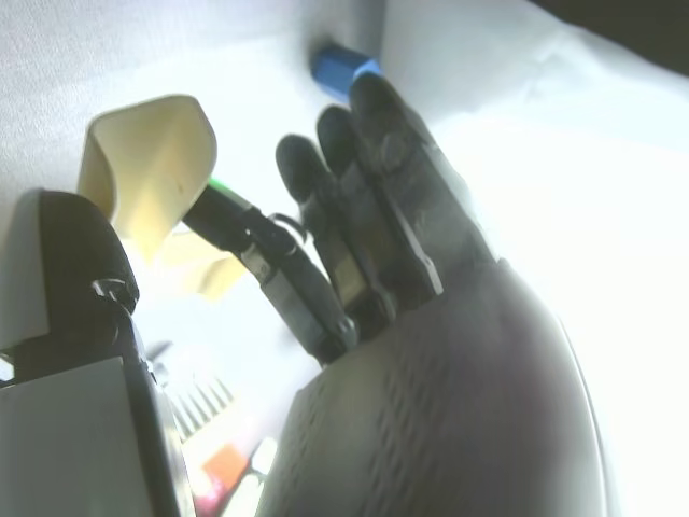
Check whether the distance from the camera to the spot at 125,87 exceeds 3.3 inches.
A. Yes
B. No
A. Yes
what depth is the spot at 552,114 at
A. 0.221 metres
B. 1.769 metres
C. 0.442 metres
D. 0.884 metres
A. 0.221 metres
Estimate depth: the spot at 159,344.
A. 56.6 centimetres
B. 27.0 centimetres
B. 27.0 centimetres
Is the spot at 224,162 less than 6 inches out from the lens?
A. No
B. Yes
A. No
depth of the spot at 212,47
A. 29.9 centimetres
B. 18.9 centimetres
B. 18.9 centimetres
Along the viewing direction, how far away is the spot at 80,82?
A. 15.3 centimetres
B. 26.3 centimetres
A. 15.3 centimetres
